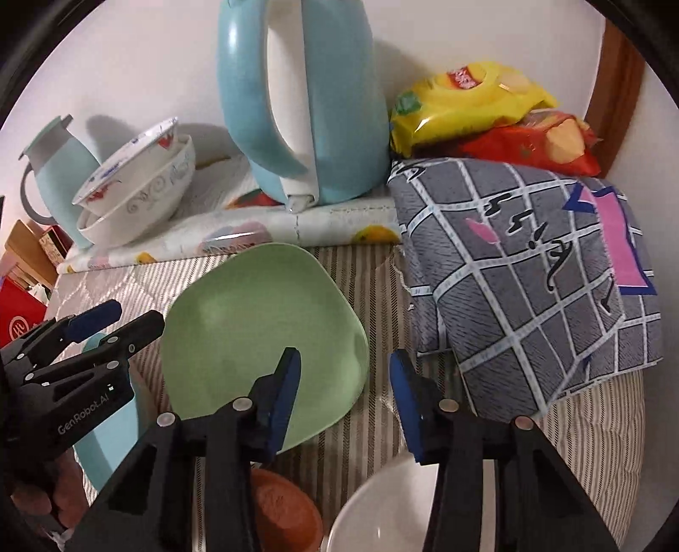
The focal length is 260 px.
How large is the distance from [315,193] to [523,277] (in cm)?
17.5

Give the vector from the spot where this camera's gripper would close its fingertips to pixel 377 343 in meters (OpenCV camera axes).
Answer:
(0.022, 0.001, 0.050)

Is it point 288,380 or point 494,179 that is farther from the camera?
point 494,179

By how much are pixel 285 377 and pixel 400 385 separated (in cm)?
4.6

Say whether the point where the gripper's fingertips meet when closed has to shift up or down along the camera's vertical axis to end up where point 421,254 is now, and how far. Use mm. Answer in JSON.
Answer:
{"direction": "up", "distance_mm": 57}

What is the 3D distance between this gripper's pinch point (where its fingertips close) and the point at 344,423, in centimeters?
5.7

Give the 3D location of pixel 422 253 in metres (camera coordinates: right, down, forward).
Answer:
(0.045, -0.021, 0.149)

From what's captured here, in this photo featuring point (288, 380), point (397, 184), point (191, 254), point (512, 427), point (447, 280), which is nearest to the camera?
point (512, 427)

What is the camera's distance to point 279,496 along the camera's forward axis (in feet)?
0.362

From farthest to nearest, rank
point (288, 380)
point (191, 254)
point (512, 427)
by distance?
point (191, 254) > point (288, 380) > point (512, 427)

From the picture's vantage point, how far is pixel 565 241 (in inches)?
5.60

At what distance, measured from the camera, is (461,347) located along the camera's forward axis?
12.6 centimetres

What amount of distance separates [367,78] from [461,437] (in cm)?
23.3

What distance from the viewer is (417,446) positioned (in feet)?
0.223

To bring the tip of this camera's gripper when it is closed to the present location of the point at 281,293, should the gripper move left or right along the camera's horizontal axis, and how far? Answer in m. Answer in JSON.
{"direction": "left", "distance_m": 0.049}

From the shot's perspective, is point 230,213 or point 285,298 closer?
point 285,298

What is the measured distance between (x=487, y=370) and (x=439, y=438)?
0.204ft

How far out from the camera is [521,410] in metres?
0.096

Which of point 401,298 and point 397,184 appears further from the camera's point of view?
point 401,298

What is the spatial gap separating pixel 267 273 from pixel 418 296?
0.370 feet

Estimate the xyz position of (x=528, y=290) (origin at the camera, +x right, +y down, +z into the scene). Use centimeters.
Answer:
(11.6, 0.1, 13.6)

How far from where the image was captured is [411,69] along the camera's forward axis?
0.752 feet

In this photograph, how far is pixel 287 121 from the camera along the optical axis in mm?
158

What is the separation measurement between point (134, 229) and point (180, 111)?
198mm

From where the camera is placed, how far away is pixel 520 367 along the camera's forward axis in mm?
101

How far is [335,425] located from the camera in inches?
6.11

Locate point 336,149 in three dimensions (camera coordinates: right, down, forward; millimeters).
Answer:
(-7, -111, 187)
